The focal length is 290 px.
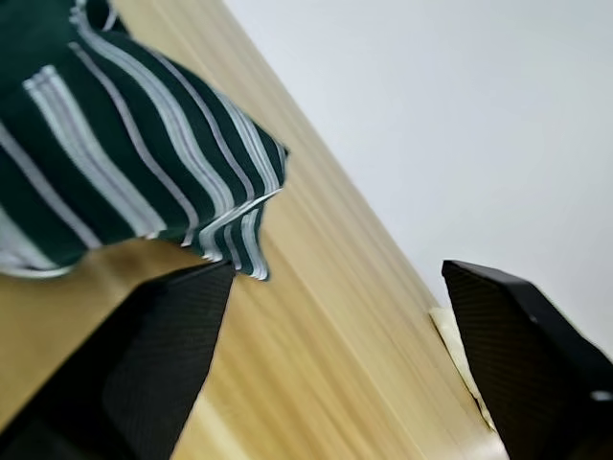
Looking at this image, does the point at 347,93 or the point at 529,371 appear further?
the point at 347,93

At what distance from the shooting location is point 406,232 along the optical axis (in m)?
0.692

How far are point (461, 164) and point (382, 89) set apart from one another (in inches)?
9.21

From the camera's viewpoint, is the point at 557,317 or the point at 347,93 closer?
the point at 557,317

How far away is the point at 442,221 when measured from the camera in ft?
2.207

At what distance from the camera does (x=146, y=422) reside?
0.058m

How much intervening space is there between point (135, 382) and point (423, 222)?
70.0 cm

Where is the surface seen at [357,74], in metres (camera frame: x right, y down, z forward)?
(0.105, -0.361, 0.617)

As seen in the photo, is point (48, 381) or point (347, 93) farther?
point (347, 93)

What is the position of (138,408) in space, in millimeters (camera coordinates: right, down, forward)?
(-32, 31, 55)

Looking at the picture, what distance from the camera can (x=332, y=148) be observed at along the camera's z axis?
0.672 metres

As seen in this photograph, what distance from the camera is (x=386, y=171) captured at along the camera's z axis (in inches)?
26.22

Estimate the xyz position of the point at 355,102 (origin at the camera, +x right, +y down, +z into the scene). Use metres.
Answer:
(0.104, -0.311, 0.634)

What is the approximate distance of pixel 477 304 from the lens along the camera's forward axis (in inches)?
3.04

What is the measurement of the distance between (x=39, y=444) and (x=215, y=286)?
5.0 centimetres

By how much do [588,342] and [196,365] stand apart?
8.6 cm

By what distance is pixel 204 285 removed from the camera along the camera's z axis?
0.081 m

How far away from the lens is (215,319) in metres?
0.088

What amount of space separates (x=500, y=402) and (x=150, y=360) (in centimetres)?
7.8

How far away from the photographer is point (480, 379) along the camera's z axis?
0.249 ft

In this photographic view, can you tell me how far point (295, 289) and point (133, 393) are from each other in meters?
0.212
